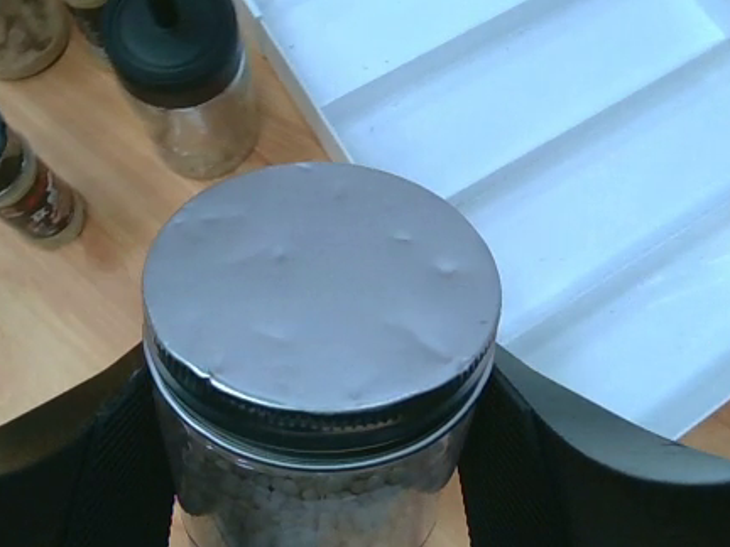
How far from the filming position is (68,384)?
34.6cm

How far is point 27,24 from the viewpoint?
35.1 cm

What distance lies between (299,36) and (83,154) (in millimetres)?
150

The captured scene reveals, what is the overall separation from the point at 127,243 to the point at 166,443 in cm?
28.0

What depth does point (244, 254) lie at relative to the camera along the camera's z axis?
9.9 cm

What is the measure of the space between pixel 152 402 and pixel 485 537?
0.209 ft

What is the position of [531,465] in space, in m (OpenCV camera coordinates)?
(0.023, 0.027, 0.093)

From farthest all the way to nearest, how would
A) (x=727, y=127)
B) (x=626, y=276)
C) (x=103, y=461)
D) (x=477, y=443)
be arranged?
(x=727, y=127)
(x=626, y=276)
(x=477, y=443)
(x=103, y=461)

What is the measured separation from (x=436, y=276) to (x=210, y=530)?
2.34 inches

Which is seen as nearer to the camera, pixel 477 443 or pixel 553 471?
pixel 553 471

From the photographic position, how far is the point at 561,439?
8.4cm

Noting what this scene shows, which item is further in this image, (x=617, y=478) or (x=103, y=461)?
(x=103, y=461)

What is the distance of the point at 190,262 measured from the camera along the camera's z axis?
0.10 meters

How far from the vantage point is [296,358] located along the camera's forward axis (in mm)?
88

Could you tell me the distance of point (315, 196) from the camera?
110mm

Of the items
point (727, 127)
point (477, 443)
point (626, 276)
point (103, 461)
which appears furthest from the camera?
point (727, 127)

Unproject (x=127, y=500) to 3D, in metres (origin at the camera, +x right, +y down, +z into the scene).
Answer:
(-0.037, 0.035, 0.099)

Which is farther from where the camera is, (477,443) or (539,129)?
(539,129)

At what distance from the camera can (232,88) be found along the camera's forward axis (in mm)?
307

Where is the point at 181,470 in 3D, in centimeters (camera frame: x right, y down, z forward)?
(-3.0, 3.2, 10.6)

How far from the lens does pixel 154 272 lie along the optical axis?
0.312 ft

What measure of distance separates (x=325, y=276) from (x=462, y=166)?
0.31 metres

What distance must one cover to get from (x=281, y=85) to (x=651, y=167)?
0.23m
